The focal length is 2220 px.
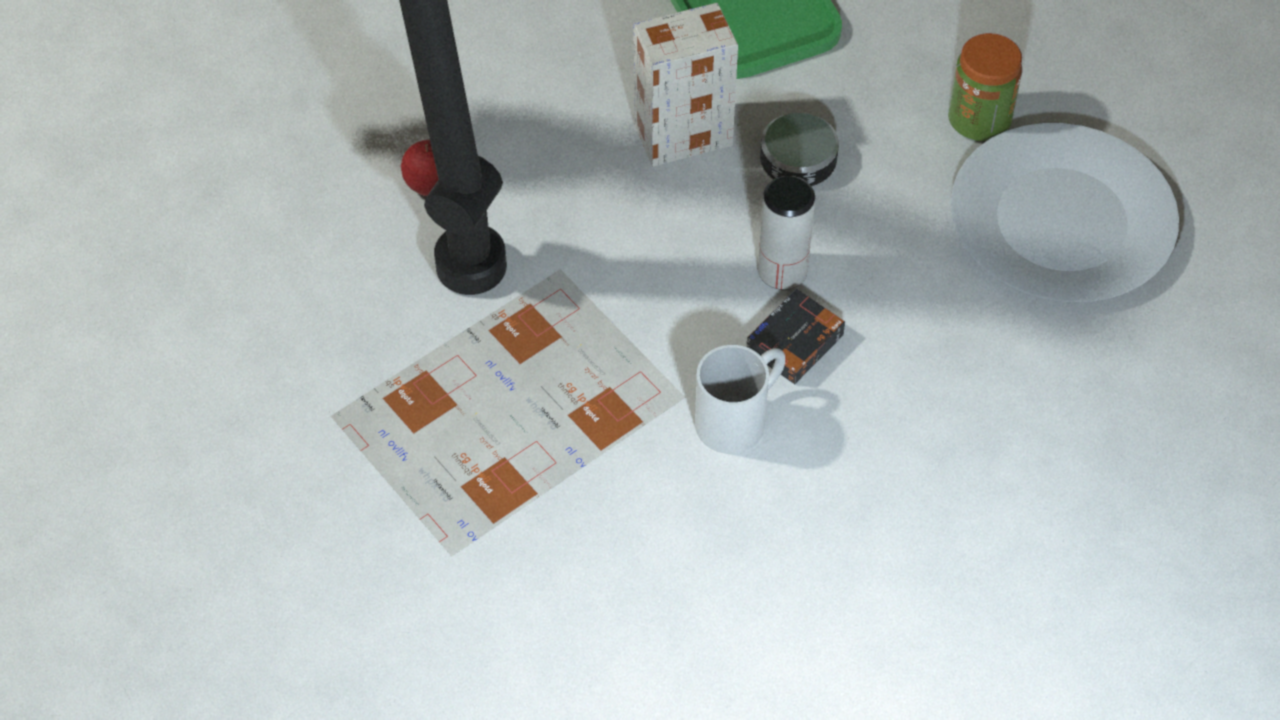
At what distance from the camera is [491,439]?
7.400 feet

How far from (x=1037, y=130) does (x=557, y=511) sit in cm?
70.6

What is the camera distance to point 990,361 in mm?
2309

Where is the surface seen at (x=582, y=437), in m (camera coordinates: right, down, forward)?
(-0.058, 0.079, 2.257)

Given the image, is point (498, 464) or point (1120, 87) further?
point (1120, 87)

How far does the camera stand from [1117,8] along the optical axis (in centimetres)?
258.6

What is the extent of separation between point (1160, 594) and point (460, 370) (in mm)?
738

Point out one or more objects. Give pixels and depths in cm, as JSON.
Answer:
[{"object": "plate", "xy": [1064, 212], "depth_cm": 241.3}, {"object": "can", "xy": [786, 232], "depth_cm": 227.3}]

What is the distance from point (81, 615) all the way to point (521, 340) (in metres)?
0.525

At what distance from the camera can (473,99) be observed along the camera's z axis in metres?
2.509

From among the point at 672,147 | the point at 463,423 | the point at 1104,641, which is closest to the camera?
the point at 1104,641

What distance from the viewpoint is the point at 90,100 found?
250.9 cm

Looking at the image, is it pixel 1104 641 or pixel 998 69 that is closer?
pixel 1104 641

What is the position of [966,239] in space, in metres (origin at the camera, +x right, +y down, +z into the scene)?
(0.349, -0.129, 2.375)

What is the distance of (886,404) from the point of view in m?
2.279

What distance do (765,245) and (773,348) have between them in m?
0.110

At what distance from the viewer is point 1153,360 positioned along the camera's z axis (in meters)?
2.310

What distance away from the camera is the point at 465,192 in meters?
2.236
